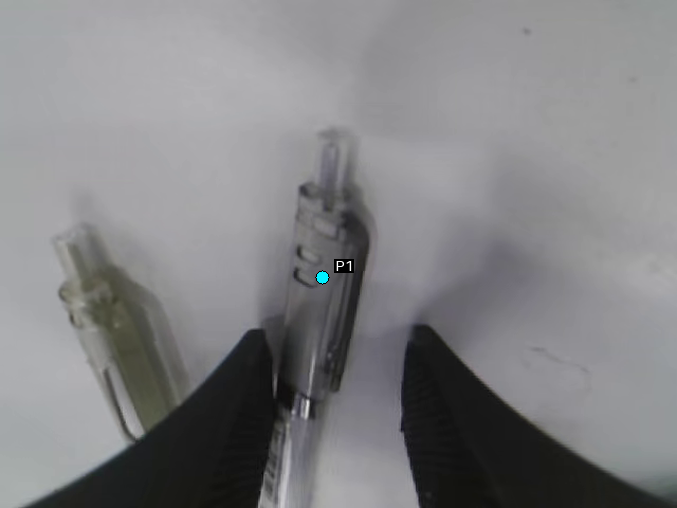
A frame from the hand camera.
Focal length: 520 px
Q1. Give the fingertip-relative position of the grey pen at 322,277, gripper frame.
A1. 0.1 inches to the left; 0.9 inches up; 0.4 inches back

